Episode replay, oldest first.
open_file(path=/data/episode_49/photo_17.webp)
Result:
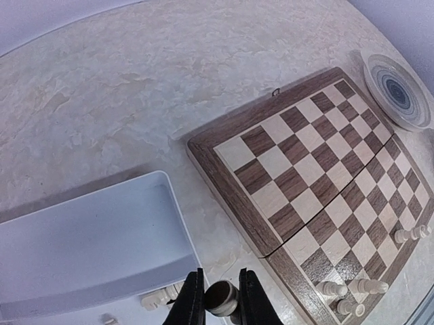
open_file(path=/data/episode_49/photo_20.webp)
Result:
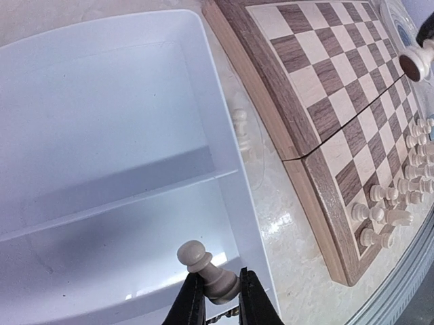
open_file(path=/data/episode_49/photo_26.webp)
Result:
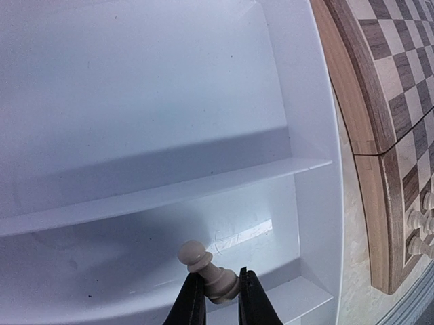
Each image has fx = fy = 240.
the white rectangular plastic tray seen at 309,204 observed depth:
0.127 meters.
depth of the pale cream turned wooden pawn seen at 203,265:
0.081 meters.
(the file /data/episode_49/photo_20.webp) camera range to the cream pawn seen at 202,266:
0.081 meters.
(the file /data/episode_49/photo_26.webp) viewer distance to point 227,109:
0.119 meters.
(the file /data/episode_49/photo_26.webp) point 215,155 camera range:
0.118 meters.
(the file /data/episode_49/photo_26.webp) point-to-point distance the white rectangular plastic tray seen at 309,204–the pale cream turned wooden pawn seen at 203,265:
0.074 meters.
